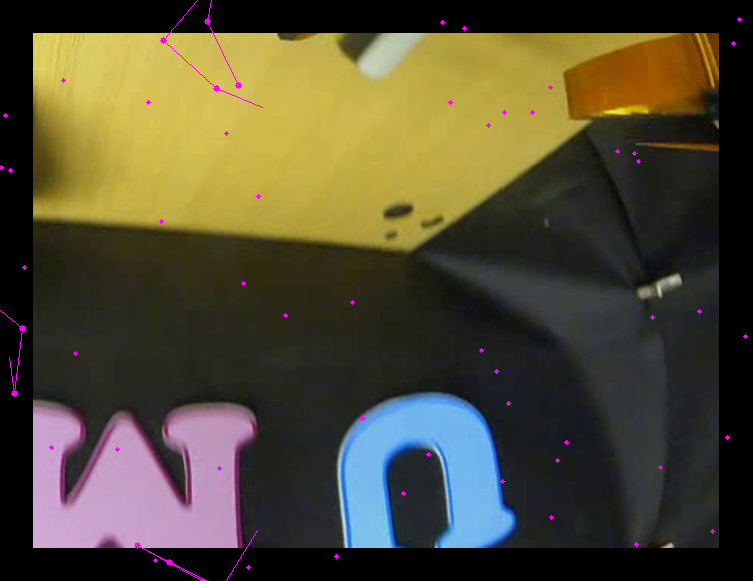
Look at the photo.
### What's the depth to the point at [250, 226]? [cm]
~65.9 centimeters

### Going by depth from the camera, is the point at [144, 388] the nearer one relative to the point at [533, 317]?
Yes

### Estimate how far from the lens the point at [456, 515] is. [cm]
~57.1 centimeters

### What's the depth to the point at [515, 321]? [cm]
~80.8 centimeters

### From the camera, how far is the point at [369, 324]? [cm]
~66.4 centimeters

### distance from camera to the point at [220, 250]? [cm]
~60.6 centimeters

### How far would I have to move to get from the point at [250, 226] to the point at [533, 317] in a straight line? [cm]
~50.6 centimeters

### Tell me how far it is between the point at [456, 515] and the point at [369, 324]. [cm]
~32.1 centimeters

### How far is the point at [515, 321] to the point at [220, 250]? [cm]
~50.6 centimeters

